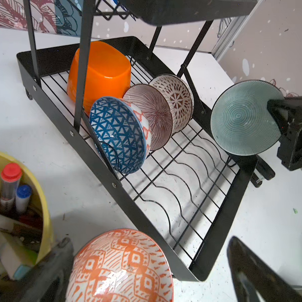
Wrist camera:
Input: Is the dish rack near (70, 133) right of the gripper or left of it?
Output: left
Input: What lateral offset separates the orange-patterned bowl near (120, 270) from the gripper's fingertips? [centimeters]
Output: left by 3.4 centimeters
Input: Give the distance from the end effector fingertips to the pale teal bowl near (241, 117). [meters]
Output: 0.261 meters
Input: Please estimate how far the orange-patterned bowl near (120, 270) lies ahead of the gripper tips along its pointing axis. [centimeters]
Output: 6.4 centimeters
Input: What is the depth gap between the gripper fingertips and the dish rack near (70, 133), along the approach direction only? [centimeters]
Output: 18.4 centimeters
